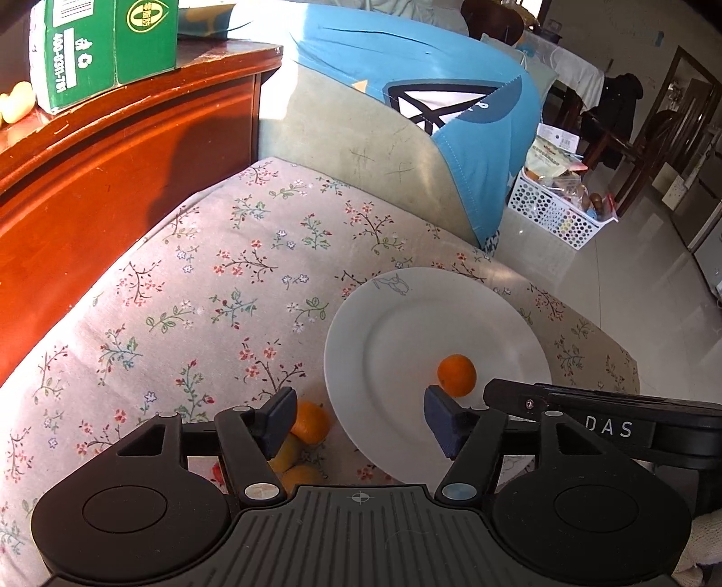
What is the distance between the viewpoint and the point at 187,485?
0.057m

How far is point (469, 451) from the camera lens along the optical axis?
76 millimetres

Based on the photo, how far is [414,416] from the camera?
0.240 meters

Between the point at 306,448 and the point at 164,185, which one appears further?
the point at 164,185

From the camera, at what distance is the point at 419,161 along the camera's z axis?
1.091 feet

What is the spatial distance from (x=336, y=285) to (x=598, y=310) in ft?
3.309

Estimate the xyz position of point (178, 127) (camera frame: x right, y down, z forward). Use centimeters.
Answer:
(-18.1, -18.2, 25.9)

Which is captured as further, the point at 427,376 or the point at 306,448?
the point at 427,376

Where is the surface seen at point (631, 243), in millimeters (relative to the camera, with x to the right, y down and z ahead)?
(1478, -378, 1383)

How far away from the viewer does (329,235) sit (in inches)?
13.26

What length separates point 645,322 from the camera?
973 mm

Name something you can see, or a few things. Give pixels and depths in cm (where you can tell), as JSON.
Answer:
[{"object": "red wooden cabinet", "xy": [113, 189], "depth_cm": 22.9}, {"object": "green carton", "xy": [103, 45]}, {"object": "orange", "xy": [456, 375], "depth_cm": 24.4}, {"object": "floral tablecloth", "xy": [203, 293], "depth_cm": 27.2}]

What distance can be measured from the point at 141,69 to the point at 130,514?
0.283 m

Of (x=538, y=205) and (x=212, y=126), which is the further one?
(x=538, y=205)

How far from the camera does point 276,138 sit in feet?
1.272

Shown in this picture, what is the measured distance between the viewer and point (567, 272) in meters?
1.014

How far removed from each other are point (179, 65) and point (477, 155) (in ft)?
0.977

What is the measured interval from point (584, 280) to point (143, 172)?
4.087 feet
